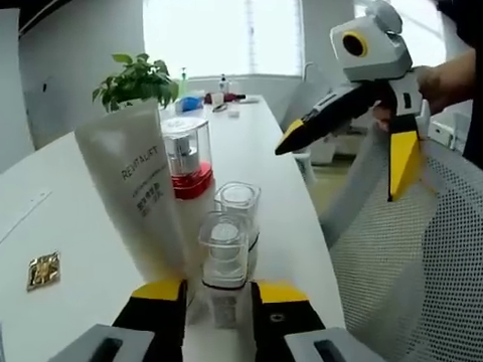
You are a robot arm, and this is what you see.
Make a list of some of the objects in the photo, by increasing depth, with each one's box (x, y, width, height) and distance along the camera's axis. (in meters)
- white squeeze tube: [74, 102, 111, 180]; 0.087 m
- clear plastic bottle: [199, 212, 50, 117]; 0.112 m
- clear red container: [161, 117, 52, 83]; 0.134 m
- green potted plant: [93, 53, 85, 60]; 0.766 m
- blue plastic object: [177, 97, 25, 16]; 1.129 m

